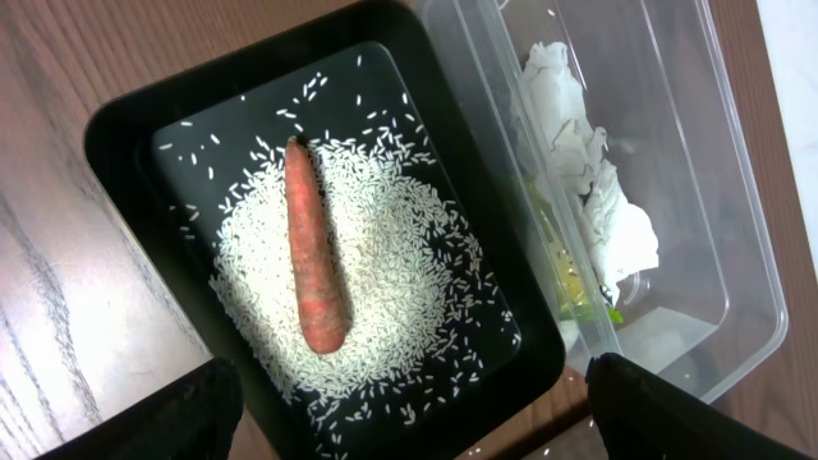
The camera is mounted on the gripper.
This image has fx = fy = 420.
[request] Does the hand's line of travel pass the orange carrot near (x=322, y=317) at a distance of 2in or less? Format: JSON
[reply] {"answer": false}
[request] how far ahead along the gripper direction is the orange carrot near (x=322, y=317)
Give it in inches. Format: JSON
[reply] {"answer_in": 5.1}
